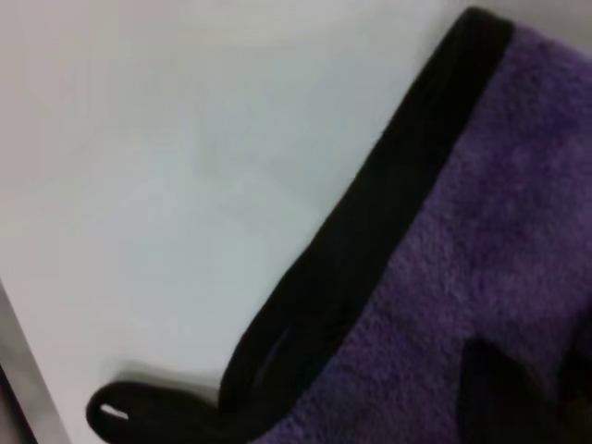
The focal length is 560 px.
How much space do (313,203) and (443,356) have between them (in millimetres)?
46

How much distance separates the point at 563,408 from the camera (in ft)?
0.381

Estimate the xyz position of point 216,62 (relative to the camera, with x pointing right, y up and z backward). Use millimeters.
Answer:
(-19, 41, -141)

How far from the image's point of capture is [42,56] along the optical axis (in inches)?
6.10

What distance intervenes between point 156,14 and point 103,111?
1.17 inches

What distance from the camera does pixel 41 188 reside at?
0.164m

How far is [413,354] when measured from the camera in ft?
0.422

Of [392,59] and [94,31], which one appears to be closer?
[392,59]

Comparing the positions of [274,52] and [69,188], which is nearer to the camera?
[274,52]

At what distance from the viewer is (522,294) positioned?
12.2cm

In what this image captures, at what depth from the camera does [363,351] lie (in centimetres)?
13.0

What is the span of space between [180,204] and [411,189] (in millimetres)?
63

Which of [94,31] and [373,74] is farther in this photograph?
[94,31]

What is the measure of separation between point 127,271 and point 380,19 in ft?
0.314

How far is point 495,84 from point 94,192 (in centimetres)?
10.8

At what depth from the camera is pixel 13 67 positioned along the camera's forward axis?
0.158 metres

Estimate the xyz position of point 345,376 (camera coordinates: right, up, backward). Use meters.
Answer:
(0.013, -0.035, -0.132)

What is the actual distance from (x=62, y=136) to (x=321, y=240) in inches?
3.17

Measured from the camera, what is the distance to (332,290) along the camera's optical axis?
13.2cm

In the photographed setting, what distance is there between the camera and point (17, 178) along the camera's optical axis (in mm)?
165

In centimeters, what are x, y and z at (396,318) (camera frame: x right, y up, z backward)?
(2.4, -2.1, -12.8)
